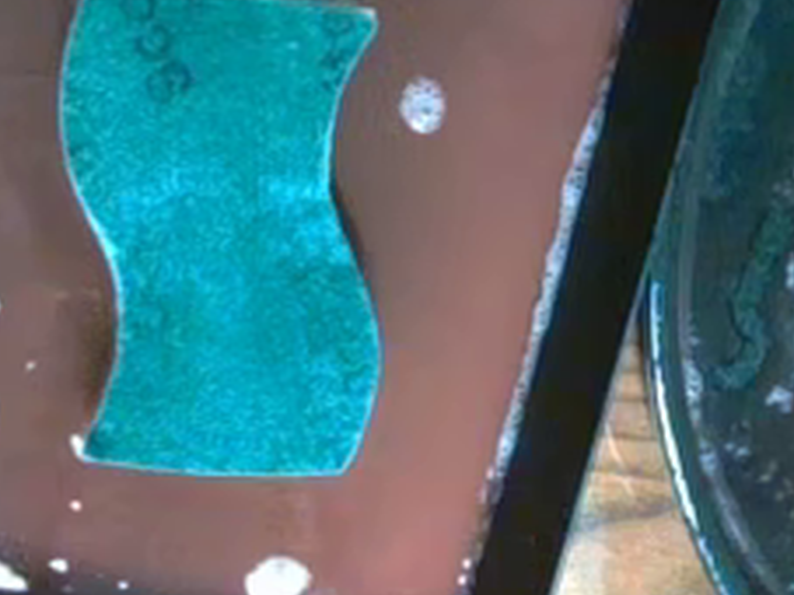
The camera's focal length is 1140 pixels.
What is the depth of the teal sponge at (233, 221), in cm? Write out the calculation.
Physical size ≈ 6.1 cm
Endpoints: (90, 223), (345, 220)
Size in the image = √((345 − 90)² + (223 − 220)²) = 255 px
Depth = focal length × physical size ÷ size in the image = 1140 × 6.1 ÷ 255 = 27.3 cm
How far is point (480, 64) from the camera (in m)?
0.30
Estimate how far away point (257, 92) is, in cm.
26.4
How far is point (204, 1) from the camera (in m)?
0.26
